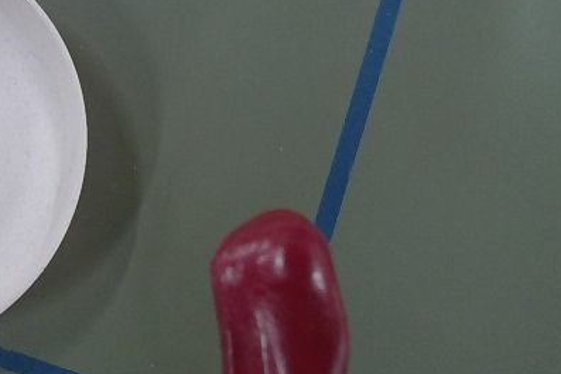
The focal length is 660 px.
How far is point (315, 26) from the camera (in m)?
0.327
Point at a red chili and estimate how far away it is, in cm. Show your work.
Position in the image: (279, 306)
Edges: (223, 352), (348, 349)
Apparent span = sqrt((348 - 223)^2 + (352 - 349)^2) = 125 px
Real span: about 2.8 cm
Distance = focal length * real span / apparent span = 660 * 2.8 / 125 = 14.8 cm
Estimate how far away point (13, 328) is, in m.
0.330
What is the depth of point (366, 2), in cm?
32.5
